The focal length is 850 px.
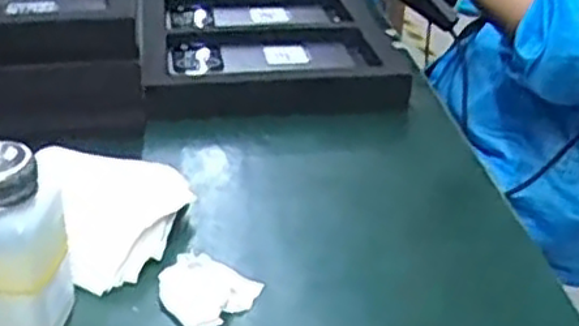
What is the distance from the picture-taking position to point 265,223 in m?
0.542

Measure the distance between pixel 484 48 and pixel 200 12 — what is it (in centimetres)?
30.8

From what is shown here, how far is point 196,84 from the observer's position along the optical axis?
671mm

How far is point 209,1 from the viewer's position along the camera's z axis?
0.873 meters

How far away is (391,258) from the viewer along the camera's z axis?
510 mm

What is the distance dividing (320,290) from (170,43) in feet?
1.121

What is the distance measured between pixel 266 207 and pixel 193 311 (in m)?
0.121

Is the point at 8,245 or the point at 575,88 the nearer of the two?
the point at 8,245

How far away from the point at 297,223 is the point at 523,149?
0.466 metres

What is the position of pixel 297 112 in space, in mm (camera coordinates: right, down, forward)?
(6, -39, 671)

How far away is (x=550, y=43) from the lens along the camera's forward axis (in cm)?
79.0

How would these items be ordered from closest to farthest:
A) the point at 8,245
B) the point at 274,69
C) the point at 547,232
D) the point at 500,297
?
the point at 8,245 → the point at 500,297 → the point at 274,69 → the point at 547,232

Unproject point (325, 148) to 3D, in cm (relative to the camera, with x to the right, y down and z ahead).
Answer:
(2.6, -1.1, 62.3)

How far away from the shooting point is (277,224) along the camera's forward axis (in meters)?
0.542

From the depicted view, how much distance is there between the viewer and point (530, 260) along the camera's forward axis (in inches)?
20.61

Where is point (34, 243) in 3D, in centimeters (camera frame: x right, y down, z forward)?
(-12.0, 3.8, 39.7)

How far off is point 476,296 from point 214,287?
0.483 feet

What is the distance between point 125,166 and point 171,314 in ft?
0.426

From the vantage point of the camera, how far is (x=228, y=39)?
2.563ft

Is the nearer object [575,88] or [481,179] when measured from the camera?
[481,179]

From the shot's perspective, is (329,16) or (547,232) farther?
(547,232)

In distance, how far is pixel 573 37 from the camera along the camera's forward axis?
787 millimetres

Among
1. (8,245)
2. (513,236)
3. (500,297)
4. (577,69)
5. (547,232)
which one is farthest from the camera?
(547,232)
